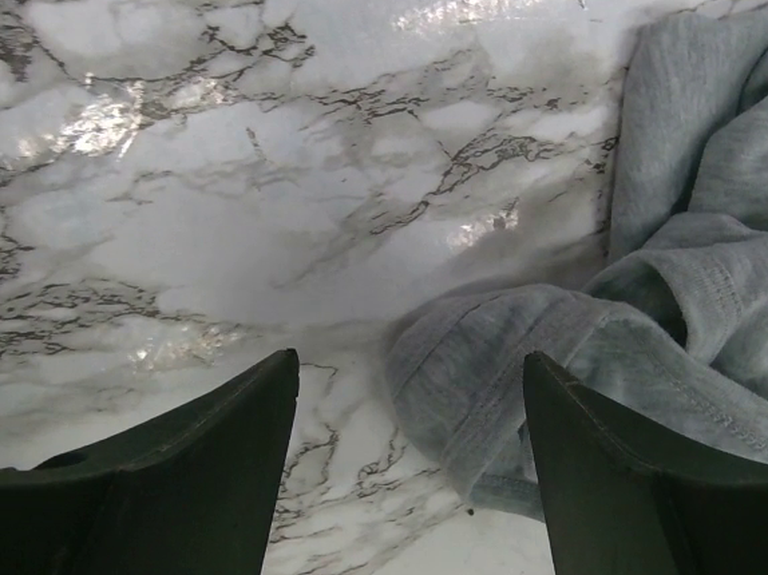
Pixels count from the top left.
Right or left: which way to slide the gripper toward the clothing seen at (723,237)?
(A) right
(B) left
(A)

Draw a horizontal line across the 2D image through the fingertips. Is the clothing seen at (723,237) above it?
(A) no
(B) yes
(B)

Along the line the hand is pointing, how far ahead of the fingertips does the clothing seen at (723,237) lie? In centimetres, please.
3.2 centimetres

